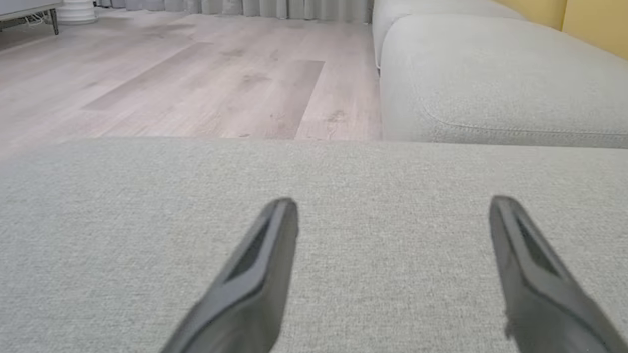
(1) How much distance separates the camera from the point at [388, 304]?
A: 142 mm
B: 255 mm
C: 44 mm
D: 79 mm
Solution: B
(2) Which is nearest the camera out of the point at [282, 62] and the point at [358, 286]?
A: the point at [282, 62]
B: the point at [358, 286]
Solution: B
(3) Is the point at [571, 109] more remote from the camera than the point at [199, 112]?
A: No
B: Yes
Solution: A
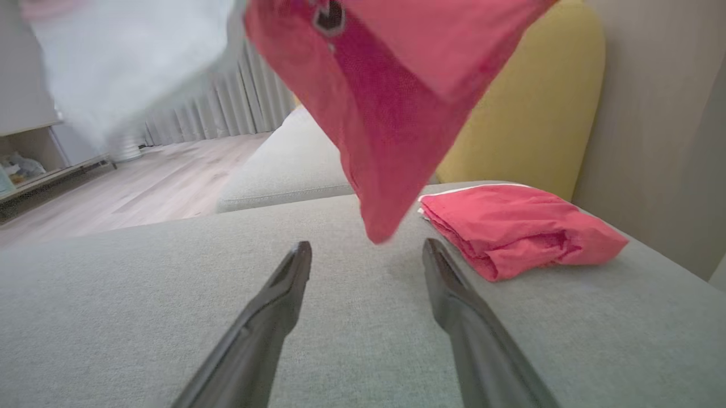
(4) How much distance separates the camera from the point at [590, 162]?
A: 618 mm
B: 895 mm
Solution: A
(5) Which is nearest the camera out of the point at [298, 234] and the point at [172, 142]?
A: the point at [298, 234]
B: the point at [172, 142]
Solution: A
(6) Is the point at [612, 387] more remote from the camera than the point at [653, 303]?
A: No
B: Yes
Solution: A
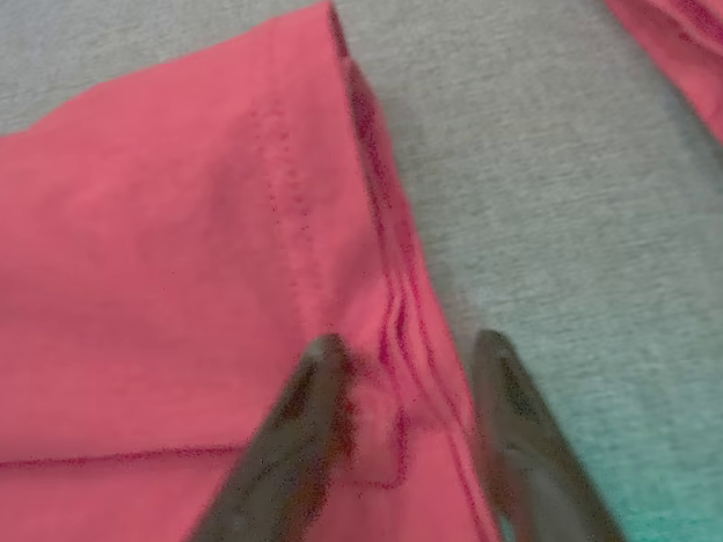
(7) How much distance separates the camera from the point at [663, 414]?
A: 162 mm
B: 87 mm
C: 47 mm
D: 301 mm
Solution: B
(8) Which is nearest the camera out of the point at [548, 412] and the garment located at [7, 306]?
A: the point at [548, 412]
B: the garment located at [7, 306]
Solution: A
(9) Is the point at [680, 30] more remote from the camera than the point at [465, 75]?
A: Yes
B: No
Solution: B
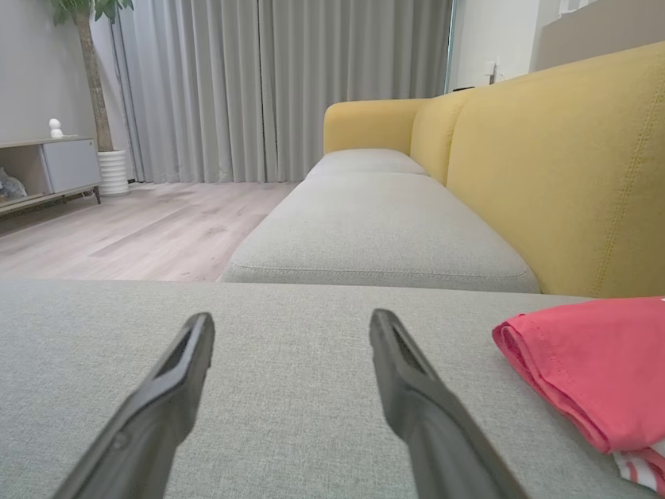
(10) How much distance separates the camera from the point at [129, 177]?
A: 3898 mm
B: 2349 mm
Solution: A
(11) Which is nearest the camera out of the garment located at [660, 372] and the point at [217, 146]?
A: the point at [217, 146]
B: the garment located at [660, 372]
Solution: B
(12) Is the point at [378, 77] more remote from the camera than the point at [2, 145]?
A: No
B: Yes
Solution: B
